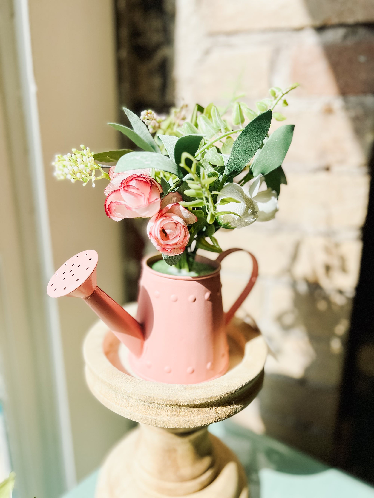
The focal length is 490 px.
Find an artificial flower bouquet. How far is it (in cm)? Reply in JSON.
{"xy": [191, 175], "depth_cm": 33.6}
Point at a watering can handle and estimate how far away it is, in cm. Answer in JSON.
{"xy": [247, 286], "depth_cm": 42.8}
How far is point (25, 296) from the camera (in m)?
0.508
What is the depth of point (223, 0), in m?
0.478
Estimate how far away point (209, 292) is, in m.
0.373
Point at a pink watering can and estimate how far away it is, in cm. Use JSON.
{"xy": [162, 317], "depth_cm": 37.5}
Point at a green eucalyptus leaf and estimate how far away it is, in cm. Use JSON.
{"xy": [248, 143], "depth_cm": 33.5}
